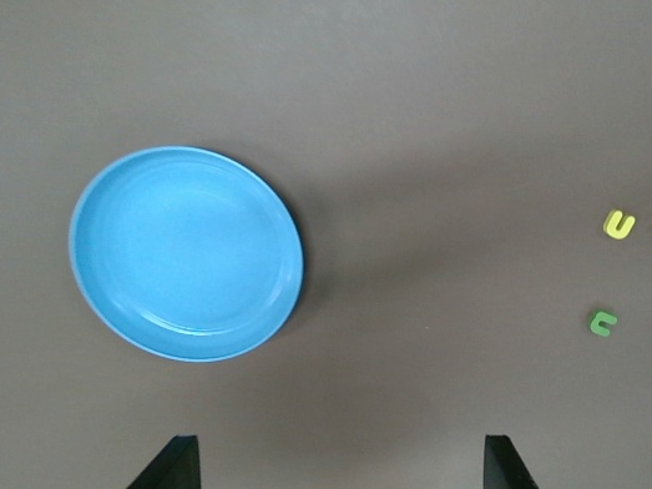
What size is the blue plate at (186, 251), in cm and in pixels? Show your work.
True size ≈ 19.7 cm
Opposite edges: (79, 200), (292, 307)
Size in pixels = √((292 - 79)² + (307 - 200)²) = 238 px
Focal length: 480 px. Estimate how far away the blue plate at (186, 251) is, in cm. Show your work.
Distance = focal length × true size / size in pixels = 480 × 19.7 / 238 = 39.7 cm
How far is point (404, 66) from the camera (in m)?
0.40
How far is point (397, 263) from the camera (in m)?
0.46
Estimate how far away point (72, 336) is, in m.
0.46
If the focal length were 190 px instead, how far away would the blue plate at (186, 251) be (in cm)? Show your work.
Distance = focal length × true size / size in pixels = 190 × 19.7 / 238 = 15.7 cm
